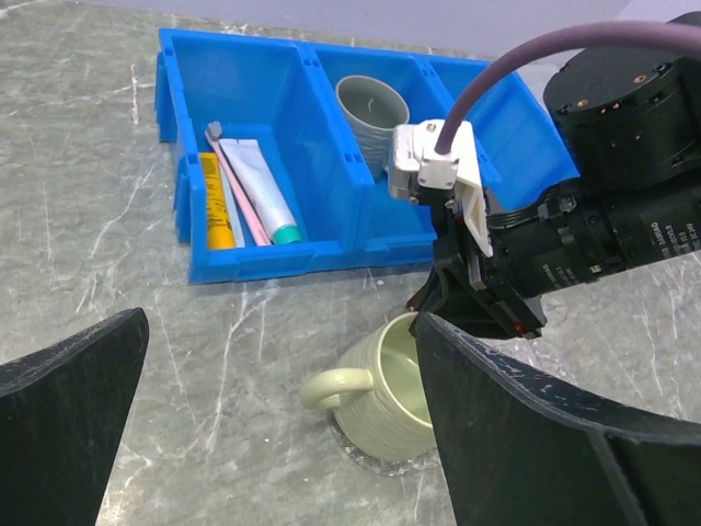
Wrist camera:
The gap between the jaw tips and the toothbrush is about 429 mm.
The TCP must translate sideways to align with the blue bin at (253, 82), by 48 mm to the left.
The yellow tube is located 304 mm from the end effector's fingertips.
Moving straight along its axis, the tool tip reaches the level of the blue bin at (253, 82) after 410 mm.
